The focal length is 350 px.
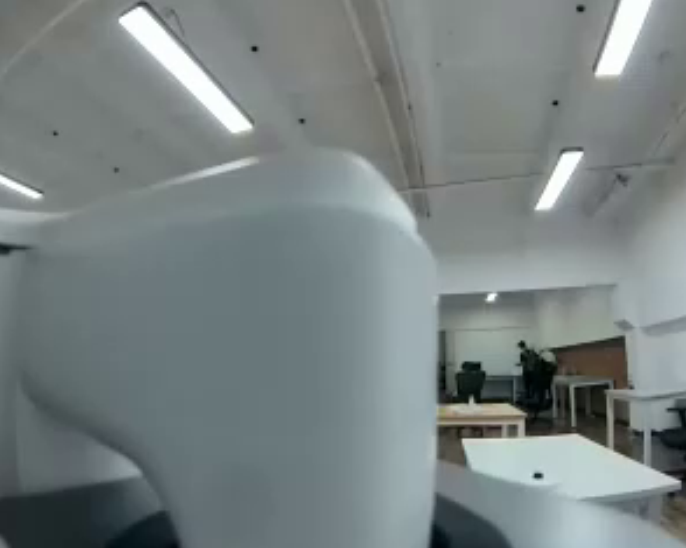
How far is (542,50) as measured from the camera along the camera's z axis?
86.39 inches

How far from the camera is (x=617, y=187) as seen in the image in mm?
3417

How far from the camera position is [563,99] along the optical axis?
2634mm

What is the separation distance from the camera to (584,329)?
5133 mm

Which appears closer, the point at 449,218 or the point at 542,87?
the point at 542,87

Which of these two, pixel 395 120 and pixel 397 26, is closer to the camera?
pixel 397 26

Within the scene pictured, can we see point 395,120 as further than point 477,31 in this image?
Yes

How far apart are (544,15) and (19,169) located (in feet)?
20.994

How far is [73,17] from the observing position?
192.7cm

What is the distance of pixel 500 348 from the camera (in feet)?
18.347

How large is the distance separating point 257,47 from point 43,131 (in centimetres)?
298.6

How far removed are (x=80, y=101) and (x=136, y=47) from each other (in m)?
1.113

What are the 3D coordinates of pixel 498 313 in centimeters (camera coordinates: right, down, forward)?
(262.8, 67.2, 572.1)

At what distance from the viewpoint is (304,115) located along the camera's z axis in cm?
325.9

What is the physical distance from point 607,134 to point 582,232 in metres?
1.774

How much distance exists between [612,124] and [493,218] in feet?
7.040

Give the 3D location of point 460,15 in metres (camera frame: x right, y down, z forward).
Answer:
(0.819, -1.752, 2.023)

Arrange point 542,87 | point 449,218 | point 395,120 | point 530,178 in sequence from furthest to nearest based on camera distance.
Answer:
point 449,218 > point 530,178 > point 395,120 > point 542,87

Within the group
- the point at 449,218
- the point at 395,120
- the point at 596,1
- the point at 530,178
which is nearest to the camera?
the point at 596,1

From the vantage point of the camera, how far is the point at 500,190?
4.277 metres

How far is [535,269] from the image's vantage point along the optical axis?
4446 millimetres

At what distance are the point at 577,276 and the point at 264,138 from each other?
429.3 centimetres

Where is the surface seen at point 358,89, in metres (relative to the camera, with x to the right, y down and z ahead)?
(0.145, -1.614, 2.876)
